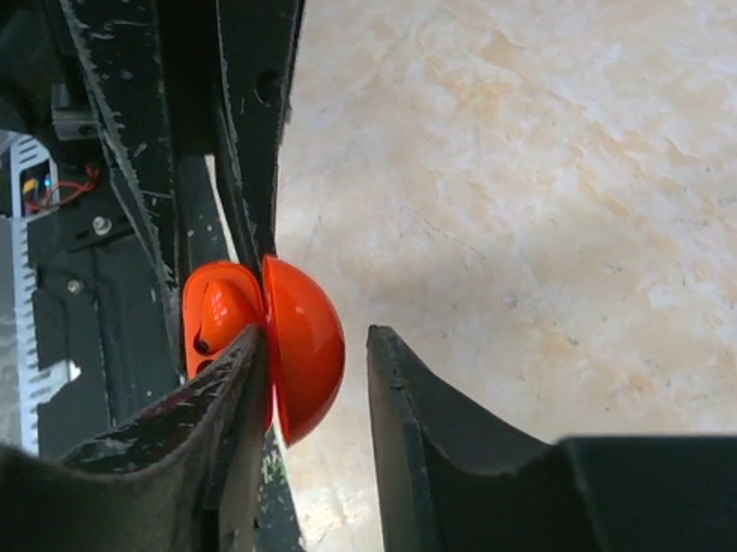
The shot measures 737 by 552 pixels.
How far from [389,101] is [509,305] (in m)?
0.184

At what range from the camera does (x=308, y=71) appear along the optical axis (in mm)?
474

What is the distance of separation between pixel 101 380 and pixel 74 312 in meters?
0.060

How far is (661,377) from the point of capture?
0.336 m

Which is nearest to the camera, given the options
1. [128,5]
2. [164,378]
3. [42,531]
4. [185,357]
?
[42,531]

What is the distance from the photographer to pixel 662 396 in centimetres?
33.2

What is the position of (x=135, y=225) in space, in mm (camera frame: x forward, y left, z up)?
(156, 63, 14)

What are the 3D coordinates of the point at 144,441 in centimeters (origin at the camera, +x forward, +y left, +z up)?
(7.7, 3.0, -2.2)

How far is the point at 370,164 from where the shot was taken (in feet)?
1.401

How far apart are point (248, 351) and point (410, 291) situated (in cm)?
26.6

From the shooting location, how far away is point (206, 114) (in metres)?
0.179

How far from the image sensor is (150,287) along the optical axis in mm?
417

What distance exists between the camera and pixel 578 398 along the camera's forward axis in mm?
340

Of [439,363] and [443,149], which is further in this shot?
[443,149]

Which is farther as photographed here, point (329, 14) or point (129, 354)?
point (329, 14)

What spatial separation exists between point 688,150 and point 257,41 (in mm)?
340

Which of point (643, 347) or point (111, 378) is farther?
point (111, 378)

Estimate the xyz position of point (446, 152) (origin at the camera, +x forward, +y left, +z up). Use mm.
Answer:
(419, -55, 88)

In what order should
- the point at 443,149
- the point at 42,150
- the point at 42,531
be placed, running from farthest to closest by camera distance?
1. the point at 42,150
2. the point at 443,149
3. the point at 42,531

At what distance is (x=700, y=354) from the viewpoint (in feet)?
1.106

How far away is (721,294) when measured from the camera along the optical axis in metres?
0.347

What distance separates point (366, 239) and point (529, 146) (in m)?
0.129

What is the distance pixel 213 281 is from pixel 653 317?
0.946 feet
